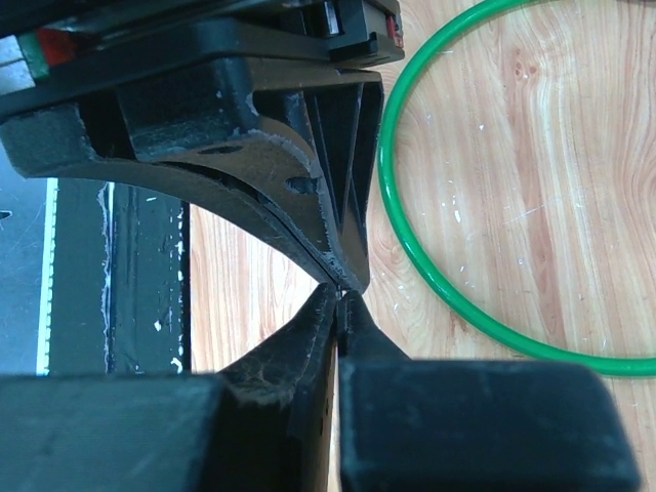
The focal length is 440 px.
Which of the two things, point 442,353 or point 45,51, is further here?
point 442,353

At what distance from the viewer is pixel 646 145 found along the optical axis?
29.1 cm

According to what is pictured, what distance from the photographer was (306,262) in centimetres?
14.5

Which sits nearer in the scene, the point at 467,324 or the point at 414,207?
the point at 467,324

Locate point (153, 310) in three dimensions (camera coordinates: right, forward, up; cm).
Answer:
(-13.9, 36.0, -5.1)

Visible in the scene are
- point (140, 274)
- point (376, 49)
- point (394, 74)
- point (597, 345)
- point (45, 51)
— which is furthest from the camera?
point (140, 274)

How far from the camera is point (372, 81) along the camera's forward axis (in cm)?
13.8

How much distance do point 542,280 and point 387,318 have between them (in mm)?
111

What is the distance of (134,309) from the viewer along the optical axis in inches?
14.29

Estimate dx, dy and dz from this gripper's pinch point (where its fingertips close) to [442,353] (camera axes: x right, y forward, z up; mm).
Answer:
(76, 153, -57)

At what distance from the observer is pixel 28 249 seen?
15.51 inches

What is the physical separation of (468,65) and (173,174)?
301mm

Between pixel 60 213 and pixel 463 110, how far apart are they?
0.348 m

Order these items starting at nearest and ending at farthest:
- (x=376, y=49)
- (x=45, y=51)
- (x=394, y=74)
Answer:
(x=45, y=51), (x=376, y=49), (x=394, y=74)

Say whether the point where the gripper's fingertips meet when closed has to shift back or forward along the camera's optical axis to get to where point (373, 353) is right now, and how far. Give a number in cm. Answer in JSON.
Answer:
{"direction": "back", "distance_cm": 6.1}

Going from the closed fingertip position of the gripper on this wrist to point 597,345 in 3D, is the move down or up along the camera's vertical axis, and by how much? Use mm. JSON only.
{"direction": "down", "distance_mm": 49}

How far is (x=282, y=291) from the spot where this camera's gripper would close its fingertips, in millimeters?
192

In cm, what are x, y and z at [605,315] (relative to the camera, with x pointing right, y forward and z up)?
(18.6, 28.1, -4.6)

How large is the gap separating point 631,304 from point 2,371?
48.7 cm

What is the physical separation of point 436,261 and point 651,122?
0.181 metres

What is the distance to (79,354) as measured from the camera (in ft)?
1.201

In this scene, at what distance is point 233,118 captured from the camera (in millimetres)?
67

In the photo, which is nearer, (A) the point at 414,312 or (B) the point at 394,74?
(A) the point at 414,312

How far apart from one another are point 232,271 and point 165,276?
5.8 cm

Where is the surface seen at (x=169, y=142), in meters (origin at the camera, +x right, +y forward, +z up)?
(-0.025, 0.071, 0.016)

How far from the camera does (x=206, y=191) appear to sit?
4.27 inches

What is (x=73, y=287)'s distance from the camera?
37.7 cm
